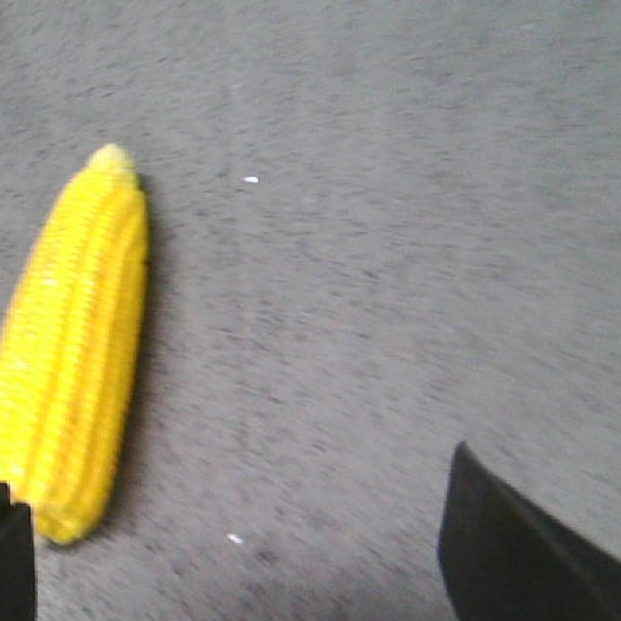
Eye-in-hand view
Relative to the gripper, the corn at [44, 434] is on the left.
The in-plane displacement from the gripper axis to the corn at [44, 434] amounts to 6.1 cm to the left and 4.2 cm down.
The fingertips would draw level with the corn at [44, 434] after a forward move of 10.8 cm.
